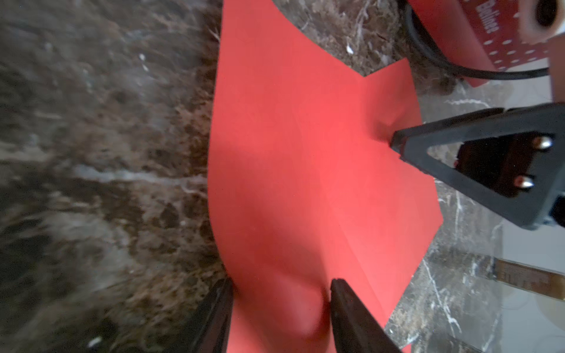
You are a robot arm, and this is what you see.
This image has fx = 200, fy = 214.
**Question:** The overlapped red sheets at pixel (305,153) and the point at (84,25): which one is nearer to the camera?
**Answer:** The point at (84,25)

**Question:** If you measured straight from the overlapped red sheets at pixel (305,153) to the point at (295,111) with a ruler, what would you get?
**Answer:** 2.3 centimetres

**Question:** Depth comparison between the point at (367,36) and the point at (295,111): which is farther?
**Answer:** The point at (367,36)

**Question:** Tell me the depth offset from the point at (375,228) to the point at (508,241).
**Answer:** 30.4 centimetres

**Question:** Checking: how far is the point at (353,307) from my camera right now?
**Answer:** 7.4 centimetres

